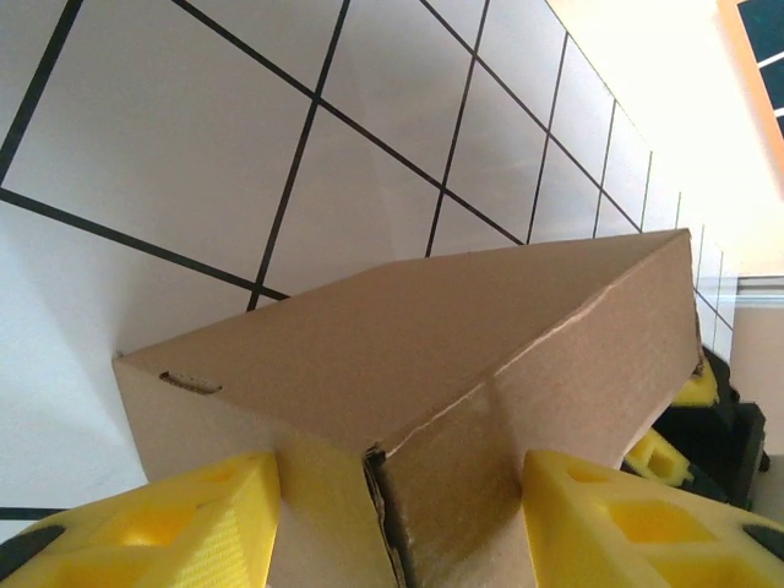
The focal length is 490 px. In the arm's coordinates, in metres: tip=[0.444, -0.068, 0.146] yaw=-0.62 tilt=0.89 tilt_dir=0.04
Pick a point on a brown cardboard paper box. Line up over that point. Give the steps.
Brown cardboard paper box: pixel (401, 385)
Where the gripper would land: (397, 473)
Gap right in the image ≈ 0.001 m
Gap up in the image ≈ 0.016 m
Image right, in the arm's axes = (cos(yaw), sin(yaw)) = (cos(-0.62), sin(-0.62)) = (0.814, -0.581)
Image up, in the arm's axes = (-sin(yaw), cos(yaw)) = (0.581, 0.814)
Move = gap right × image right + gap up × image up = 0.001 × (0.814, -0.581) + 0.016 × (0.581, 0.814) = (0.010, 0.012) m
New position = tip + move = (0.444, -0.068) + (0.010, 0.012) = (0.454, -0.056) m
Distance to move = √(0.010² + 0.012²) = 0.016 m
Lined up before moving (within 0.02 m)? 0.016 < 0.02, so yes
